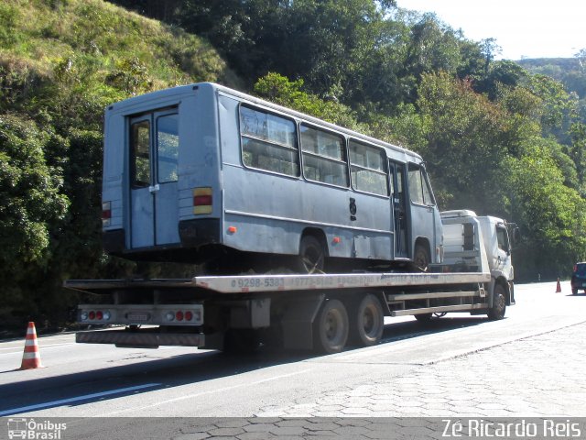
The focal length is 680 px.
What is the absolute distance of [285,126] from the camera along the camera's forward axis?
1059 centimetres

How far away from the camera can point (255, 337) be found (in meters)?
10.9

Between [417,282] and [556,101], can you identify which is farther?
[556,101]

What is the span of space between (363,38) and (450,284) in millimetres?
41549

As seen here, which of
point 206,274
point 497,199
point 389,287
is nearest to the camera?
point 206,274

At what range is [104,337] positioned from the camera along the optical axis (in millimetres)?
8992

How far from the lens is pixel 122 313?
29.4ft

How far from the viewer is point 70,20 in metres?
34.8

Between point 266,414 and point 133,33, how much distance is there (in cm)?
3724

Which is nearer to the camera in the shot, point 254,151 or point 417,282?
point 254,151

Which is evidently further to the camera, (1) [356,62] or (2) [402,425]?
(1) [356,62]

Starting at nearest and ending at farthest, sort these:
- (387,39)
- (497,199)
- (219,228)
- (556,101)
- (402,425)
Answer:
(402,425) < (219,228) < (497,199) < (387,39) < (556,101)

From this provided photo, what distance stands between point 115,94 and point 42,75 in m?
2.53

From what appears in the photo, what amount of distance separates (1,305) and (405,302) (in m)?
11.6

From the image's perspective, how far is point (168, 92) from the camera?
9.45 m

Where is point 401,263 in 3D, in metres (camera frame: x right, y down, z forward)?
(2.19, 0.88, 13.81)

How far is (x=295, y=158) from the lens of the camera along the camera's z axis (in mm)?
10664

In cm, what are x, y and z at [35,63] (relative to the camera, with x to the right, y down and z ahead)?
(-887, -537, 2358)

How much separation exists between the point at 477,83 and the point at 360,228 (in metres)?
63.3

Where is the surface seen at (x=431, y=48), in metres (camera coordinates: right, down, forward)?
(13.25, -16.40, 65.44)

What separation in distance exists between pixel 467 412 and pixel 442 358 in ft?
11.3

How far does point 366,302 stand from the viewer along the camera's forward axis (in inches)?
464

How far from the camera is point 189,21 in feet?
163
